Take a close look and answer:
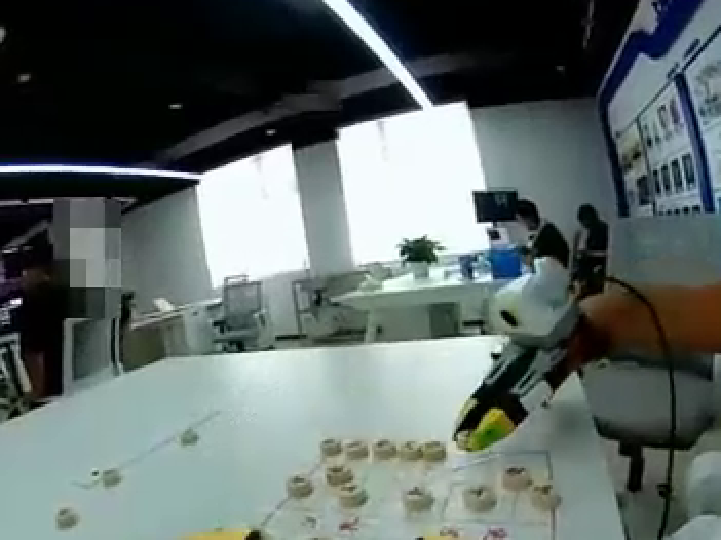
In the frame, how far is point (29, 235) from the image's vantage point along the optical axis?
193.18 inches

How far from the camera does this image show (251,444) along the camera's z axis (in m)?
0.517

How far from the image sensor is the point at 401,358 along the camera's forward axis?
0.864 m

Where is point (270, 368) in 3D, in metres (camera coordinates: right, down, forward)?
(-0.204, 0.221, 0.949)

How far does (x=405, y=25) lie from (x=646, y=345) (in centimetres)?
359.6

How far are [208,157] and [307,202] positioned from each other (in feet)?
5.169

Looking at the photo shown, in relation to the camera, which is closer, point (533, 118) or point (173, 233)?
point (533, 118)

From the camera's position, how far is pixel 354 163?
5.120 metres

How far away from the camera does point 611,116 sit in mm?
3695

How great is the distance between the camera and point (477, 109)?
15.265 feet

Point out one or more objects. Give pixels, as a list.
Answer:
- board [426, 528]

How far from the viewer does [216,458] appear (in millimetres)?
481

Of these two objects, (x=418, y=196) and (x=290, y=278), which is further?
(x=290, y=278)

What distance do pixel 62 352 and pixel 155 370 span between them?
0.732 metres

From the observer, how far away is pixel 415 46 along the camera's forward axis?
365.5cm

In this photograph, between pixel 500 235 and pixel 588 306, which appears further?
pixel 500 235

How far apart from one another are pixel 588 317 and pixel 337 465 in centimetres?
32.1

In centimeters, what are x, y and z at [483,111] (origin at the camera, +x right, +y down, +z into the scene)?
(141.8, -184.1, 463.6)
